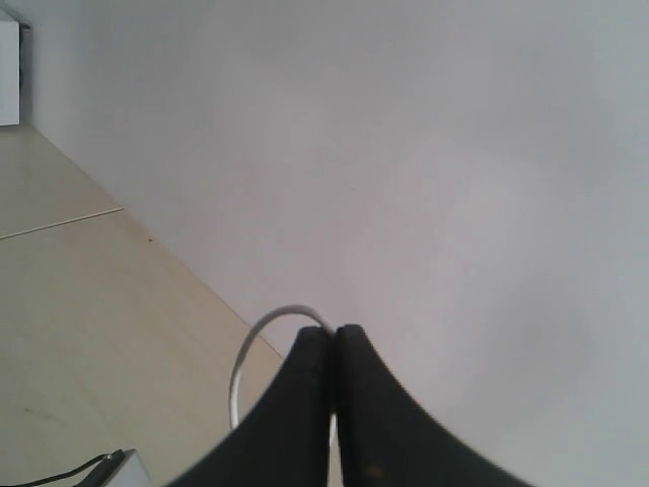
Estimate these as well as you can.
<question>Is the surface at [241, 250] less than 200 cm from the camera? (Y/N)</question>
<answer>Y</answer>
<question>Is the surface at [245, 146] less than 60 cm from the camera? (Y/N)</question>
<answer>N</answer>
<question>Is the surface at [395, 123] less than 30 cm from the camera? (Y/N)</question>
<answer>N</answer>
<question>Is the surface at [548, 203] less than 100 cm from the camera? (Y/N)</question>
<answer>Y</answer>
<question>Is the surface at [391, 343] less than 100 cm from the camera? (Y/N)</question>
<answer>Y</answer>
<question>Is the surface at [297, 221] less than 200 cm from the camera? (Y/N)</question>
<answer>Y</answer>
